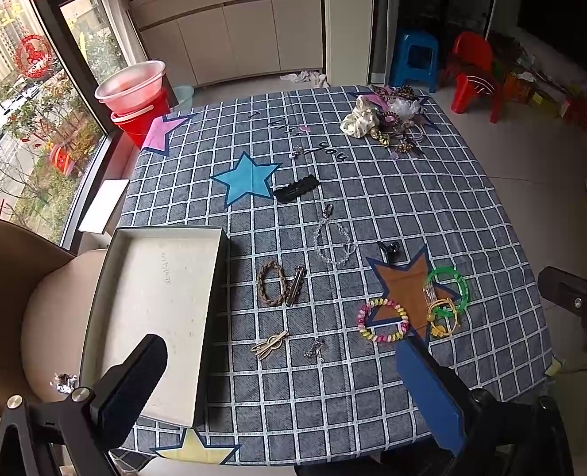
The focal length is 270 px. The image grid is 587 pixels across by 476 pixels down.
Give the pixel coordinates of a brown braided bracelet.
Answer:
[271,283]

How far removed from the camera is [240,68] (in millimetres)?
1589

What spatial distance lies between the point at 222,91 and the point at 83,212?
1.200m

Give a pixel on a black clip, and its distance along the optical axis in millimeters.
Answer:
[297,188], 470 millimeters

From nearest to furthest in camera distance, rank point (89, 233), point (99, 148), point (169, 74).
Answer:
point (89, 233)
point (99, 148)
point (169, 74)

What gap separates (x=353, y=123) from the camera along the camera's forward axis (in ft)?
1.742

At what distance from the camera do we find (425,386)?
80mm

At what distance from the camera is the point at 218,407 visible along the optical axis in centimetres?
30.4

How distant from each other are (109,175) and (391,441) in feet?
5.324

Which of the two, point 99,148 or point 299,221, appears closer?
point 299,221

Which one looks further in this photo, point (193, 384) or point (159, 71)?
point (159, 71)

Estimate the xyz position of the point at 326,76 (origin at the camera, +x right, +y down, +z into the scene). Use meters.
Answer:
(0.235, -1.125, 1.648)

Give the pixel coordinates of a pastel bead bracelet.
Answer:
(383, 321)

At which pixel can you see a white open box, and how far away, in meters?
[157, 306], 0.374 meters

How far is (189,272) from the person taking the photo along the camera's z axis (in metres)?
0.401

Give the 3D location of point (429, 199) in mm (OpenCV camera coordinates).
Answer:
(248, -72, 452)

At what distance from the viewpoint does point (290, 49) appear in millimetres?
1500

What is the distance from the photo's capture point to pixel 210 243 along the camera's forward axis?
0.425 meters

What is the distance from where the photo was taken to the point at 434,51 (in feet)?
4.381

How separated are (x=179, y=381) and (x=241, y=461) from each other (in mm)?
142

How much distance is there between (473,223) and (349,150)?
27.8cm

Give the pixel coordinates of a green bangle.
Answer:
(449, 288)

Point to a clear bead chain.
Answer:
(332, 241)
